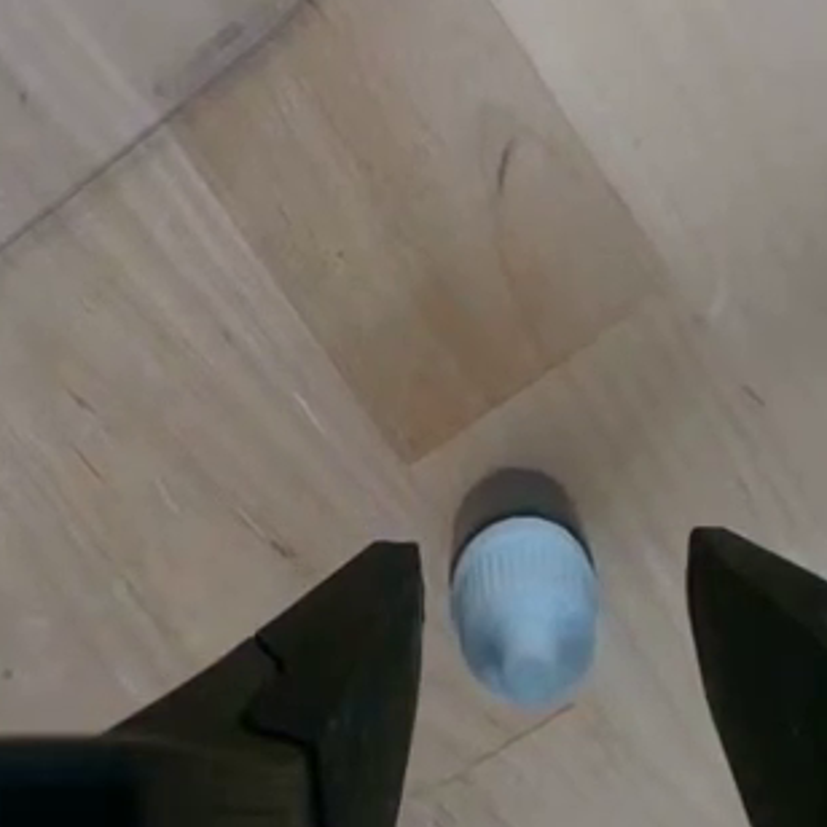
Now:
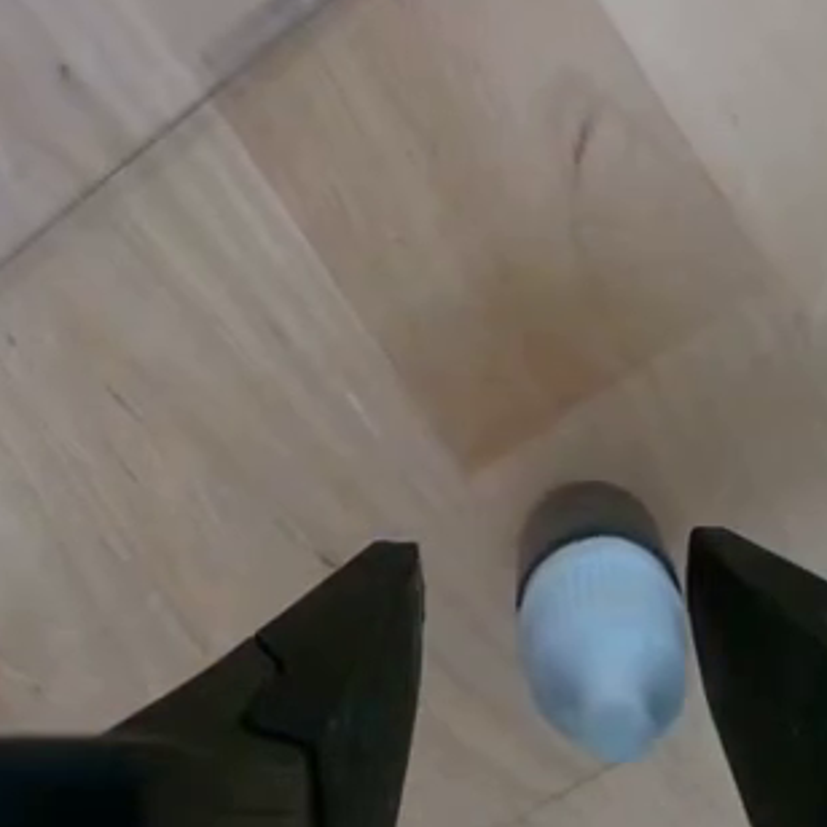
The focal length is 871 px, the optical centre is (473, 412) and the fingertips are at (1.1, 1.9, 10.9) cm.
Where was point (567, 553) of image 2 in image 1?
[492, 532]
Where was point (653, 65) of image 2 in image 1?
[565, 95]
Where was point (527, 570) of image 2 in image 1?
[458, 549]
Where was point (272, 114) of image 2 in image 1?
[222, 137]
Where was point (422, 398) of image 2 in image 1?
[364, 396]
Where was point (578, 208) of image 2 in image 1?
[502, 222]
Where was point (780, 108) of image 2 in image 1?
[676, 134]
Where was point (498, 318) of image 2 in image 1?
[430, 322]
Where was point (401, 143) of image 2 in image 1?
[340, 164]
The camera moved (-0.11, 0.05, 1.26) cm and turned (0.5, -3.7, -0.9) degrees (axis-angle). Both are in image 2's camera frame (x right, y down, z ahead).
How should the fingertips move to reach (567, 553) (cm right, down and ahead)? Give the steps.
In image 1: (492, 532)
Lens distortion: small
Without the rotation = (492, 532) rotated by (-0.5, 3.7, 0.9) degrees = (547, 541)
Disparity in x = 547 - 567 = -20 px
Pixels from centre = 547 - 473 = 74 px
Depth = (focal length * move right - pixels from centre * move ahead) / disparity = (871 * (-0.11) - 74 * 1.26) / (-20) = (-95.81 - 93.24) / (-20) = -189.05 / (-20) = 9.5 cm
Right of the camera = (x - centre x) * depth / focal length = (567 - 473) * 9.5 / 871 = 1.0 cm
Down from the camera = (y - centre y) * depth / focal length = (553 - 412) * 9.5 / 871 = 1.5 cm
From the fingertips = (right, down, depth) - fingertips = (1.0, 1.5, 9.5) - (1.1, 1.9, 10.9) = (-0.1, -0.4, -1.4) cm
Between the fingers? yes
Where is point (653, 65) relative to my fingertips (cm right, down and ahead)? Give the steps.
In image 1: (565, 95)
Lens distortion: small
Without the rotation = (565, 95) rotated by (-0.5, 3.7, 0.9) degrees = (627, 103)
Disparity in y = 103 - 65 = 38 px
Pixels from centre = 103 - 412 = -309 px
Depth = (focal length * move down - pixels from centre * move ahead) / disparity = (871 * 0.05 - (-309) * 1.26) / 38 = (43.55 - (-389.34)) / 38 = 432.89 / 38 = 11.4 cm
Right of the camera = (x - centre x) * depth / focal length = (653 - 473) * 11.4 / 871 = 2.4 cm
Down from the camera = (y - centre y) * depth / focal length = (65 - 412) * 11.4 / 871 = -4.5 cm
From the fingertips = (right, down, depth) - fingertips = (2.4, -4.5, 11.4) - (1.1, 1.9, 10.9) = (1.3, -6.4, 0.5) cm
Between the fingers? no
